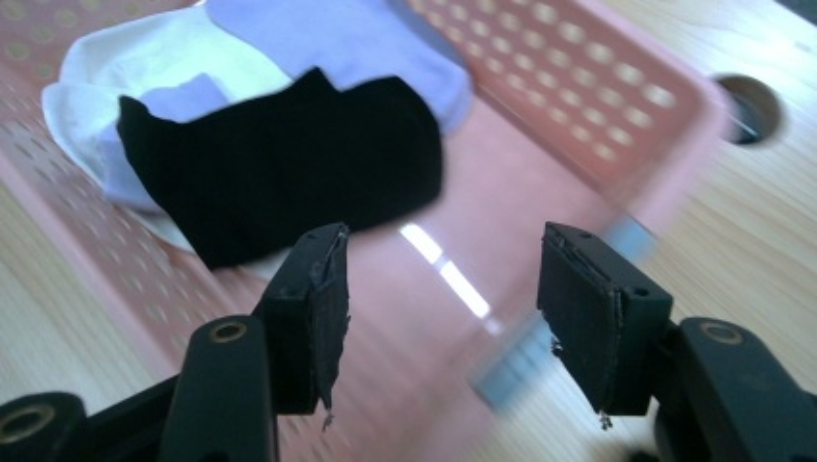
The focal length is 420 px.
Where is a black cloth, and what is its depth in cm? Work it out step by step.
Pixel: (313, 156)
Edges: (145, 186), (439, 144)
Size in the image = √((439 − 145)² + (186 − 144)²) = 297 px
Actual size ≈ 14.5 cm
Depth = focal length × actual size / size in the image = 420 × 14.5 / 297 = 20.5 cm
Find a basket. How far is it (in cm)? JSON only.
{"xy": [580, 149], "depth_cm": 22.3}
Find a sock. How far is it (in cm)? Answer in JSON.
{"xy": [347, 37], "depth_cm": 25.3}
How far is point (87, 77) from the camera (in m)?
0.236
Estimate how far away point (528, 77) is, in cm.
21.7
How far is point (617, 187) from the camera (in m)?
0.201
